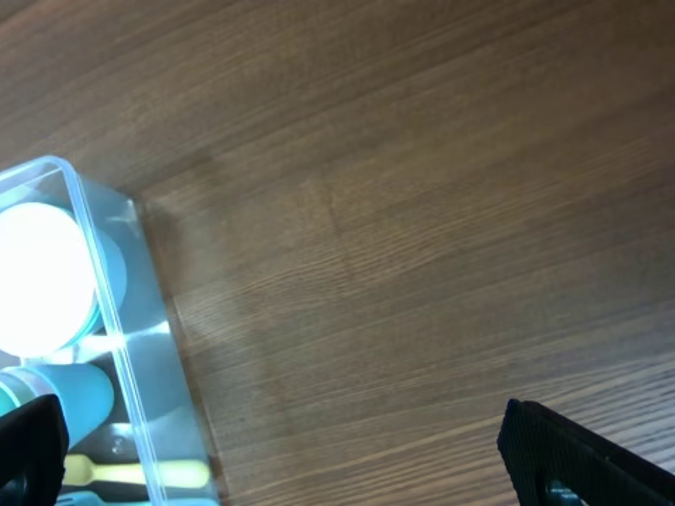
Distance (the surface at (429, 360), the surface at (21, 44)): 48.6 centimetres.
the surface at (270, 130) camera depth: 38.1 centimetres.
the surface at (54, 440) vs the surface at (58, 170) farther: The surface at (58, 170).
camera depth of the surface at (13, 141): 41.6 centimetres.
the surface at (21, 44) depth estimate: 42.4 centimetres.
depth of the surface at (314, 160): 37.3 centimetres.
